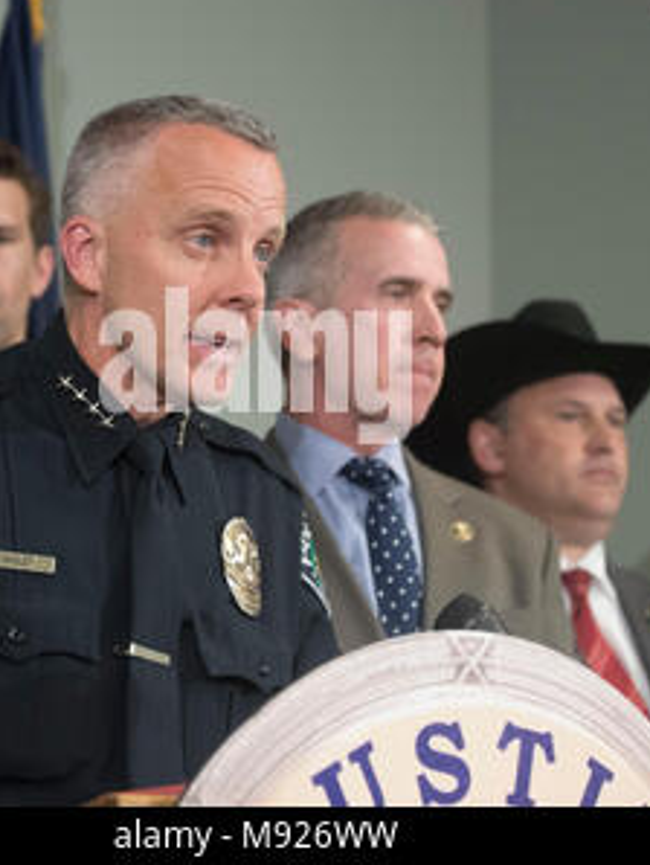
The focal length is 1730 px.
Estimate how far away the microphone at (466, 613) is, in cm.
142.3
